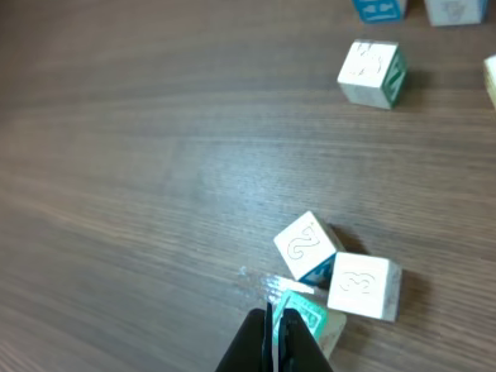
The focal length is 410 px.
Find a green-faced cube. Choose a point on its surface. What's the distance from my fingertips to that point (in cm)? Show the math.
Where the fingertips would meet: at (273, 328), depth ≈ 9.5 cm
Green-faced cube: at (375, 66), depth ≈ 25.1 cm
Forward = object depth - fingertip depth = 25.1 - 9.5 = 15.6 cm
Right of the fingertips ≈ 6.2 cm
Down from the fingertips ≈ -10.3 cm
Total distance = √(forward² + right² + down²) = √(15.6² + 6.2² + (-10.3)²) = 19.7 cm
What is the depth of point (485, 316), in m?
0.206
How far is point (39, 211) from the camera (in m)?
0.427
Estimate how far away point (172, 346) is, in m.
0.291
